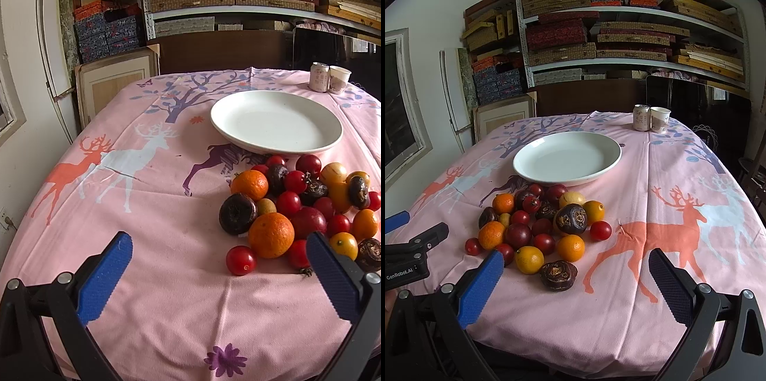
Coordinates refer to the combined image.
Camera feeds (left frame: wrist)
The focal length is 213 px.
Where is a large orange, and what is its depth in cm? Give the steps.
Location: (270, 236)
Opposite edges: (254, 251), (287, 218)
Size in the image = sqrt((287 - 254)^2 + (251 - 218)^2) = 47 px
Actual size: about 4.5 cm
Distance from the camera = focal length * actual size / size in the image = 213 * 4.5 / 47 = 20.4 cm
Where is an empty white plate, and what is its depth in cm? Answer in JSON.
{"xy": [277, 124], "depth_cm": 41.1}
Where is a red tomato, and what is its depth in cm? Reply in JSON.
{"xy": [240, 260], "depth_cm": 18.3}
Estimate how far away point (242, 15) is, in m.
1.15
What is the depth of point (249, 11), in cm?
104.2
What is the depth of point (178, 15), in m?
1.05
